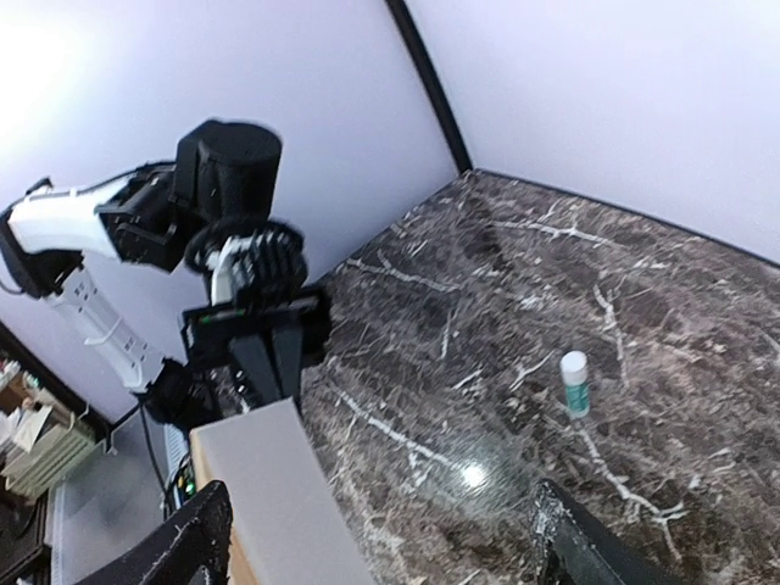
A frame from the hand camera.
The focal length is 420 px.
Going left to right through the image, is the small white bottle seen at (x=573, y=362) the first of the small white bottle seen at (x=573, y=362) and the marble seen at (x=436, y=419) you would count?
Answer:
No
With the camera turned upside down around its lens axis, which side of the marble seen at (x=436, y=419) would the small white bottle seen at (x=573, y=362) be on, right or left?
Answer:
Left
